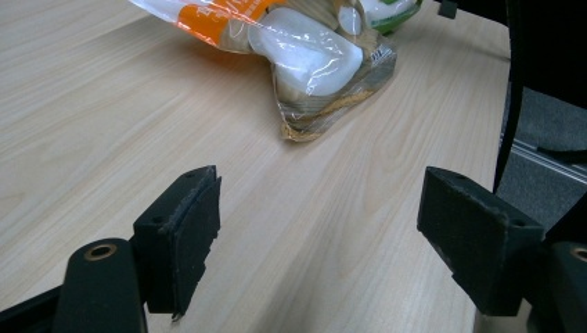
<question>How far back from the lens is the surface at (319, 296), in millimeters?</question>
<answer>Approx. 150 mm.</answer>
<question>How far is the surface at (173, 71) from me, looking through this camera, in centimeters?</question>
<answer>Approx. 24.1 cm.</answer>
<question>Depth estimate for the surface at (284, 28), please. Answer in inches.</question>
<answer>Approx. 8.4 in.</answer>
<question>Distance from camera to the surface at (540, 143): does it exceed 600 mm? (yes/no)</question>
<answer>Yes.</answer>
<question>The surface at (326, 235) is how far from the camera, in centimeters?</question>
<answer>Approx. 17.0 cm.</answer>
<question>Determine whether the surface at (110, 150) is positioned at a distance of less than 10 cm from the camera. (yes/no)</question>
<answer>No.</answer>
